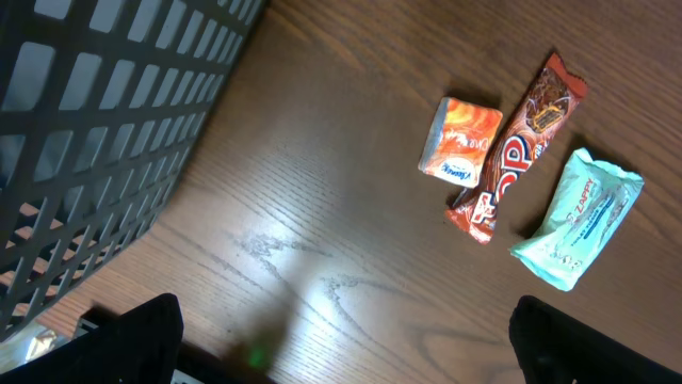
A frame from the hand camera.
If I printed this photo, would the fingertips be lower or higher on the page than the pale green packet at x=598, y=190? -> In the photo, the fingertips appear lower than the pale green packet at x=598, y=190.
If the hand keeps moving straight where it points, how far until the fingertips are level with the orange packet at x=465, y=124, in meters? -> 0.234 meters forward.
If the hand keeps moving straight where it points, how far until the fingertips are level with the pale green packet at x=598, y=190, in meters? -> 0.207 meters forward.
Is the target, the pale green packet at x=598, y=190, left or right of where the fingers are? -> Pretty sure it's right.
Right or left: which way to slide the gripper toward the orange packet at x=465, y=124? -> Right, that's it.
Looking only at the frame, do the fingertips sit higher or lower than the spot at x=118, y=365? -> The fingertips are higher in the frame.
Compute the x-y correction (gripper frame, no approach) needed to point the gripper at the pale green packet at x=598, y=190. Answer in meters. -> Shift 0.229 meters right and 0.062 meters down.
